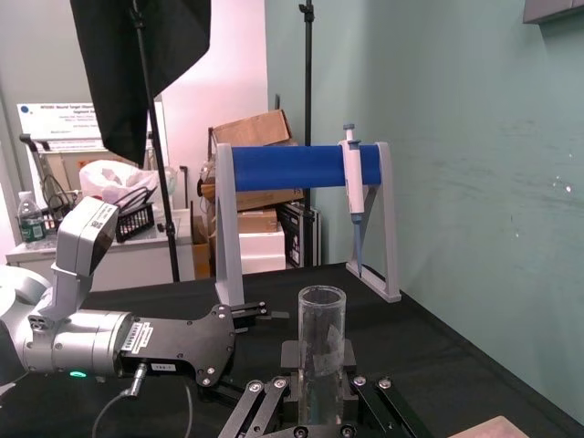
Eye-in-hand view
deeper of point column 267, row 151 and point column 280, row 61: point column 280, row 61
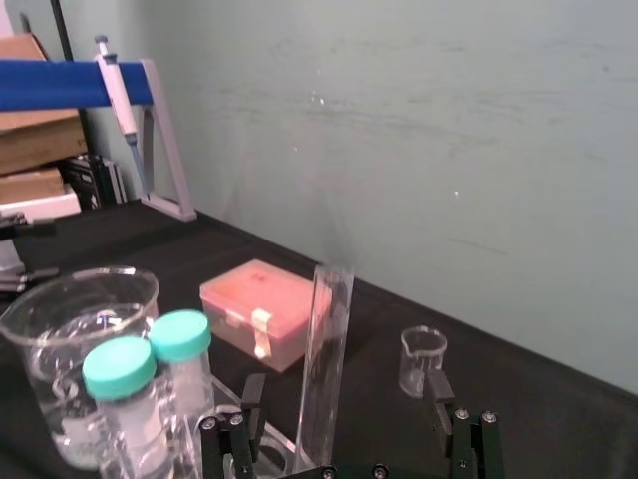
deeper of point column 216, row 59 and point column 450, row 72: point column 216, row 59
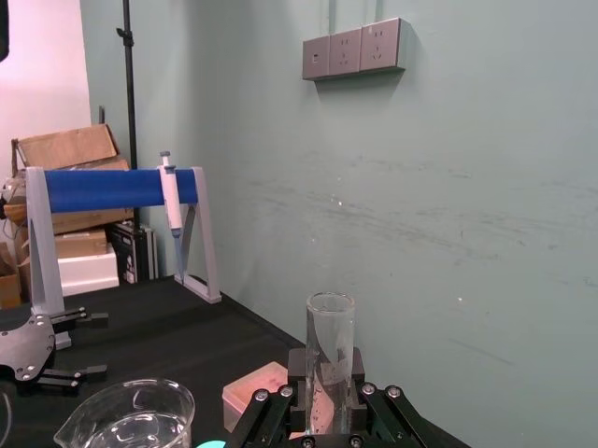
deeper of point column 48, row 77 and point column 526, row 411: point column 48, row 77
